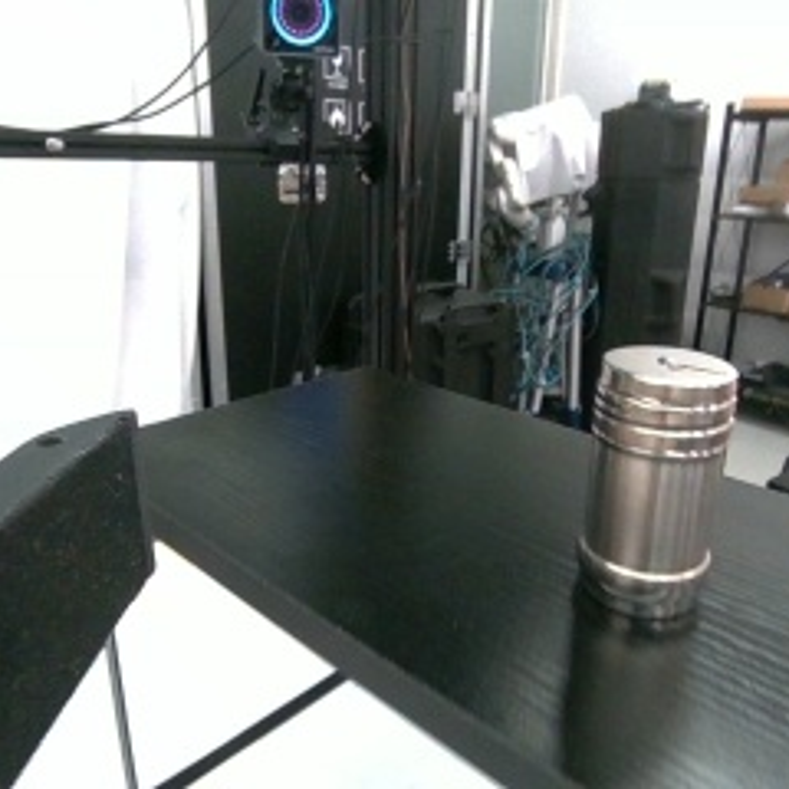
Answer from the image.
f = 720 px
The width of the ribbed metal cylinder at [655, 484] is 3.8 cm.
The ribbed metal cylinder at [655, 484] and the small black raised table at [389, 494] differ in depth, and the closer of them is the ribbed metal cylinder.
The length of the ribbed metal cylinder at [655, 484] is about 8.7 cm.
